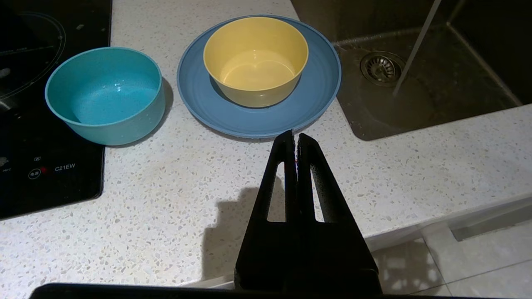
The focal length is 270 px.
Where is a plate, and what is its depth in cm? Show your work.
Location: (242, 121)
Edges: (177, 76), (340, 76)
Apparent size = 340 - 177 = 163 px
Physical size ≈ 20.0 cm
Distance from the camera = focal length · physical size / apparent size = 270 · 20.0 / 163 = 33.1 cm
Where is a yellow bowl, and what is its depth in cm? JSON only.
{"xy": [255, 52], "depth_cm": 37.9}
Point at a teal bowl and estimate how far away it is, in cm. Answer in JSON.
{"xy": [104, 92], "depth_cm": 34.4}
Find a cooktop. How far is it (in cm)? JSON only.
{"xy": [52, 29], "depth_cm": 41.6}
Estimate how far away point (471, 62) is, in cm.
64.6
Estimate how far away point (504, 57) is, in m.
0.602
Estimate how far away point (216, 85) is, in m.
0.356
